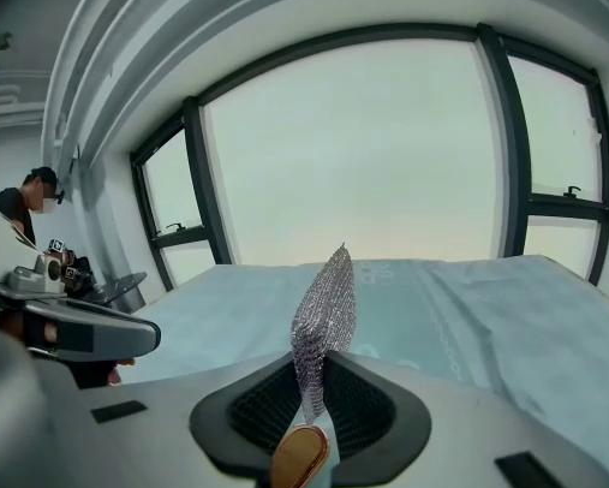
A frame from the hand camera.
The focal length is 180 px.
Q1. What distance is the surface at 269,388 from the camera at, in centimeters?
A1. That's 6.6 centimeters.

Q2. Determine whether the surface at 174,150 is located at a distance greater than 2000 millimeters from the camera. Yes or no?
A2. no

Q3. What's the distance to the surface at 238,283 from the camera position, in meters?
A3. 0.588 meters.

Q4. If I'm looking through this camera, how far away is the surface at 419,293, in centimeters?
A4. The camera is 34.5 centimeters from the surface at 419,293.

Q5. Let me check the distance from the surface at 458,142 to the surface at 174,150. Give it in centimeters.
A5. ~175.9 centimeters

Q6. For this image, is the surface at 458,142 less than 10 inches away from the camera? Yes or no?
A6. no

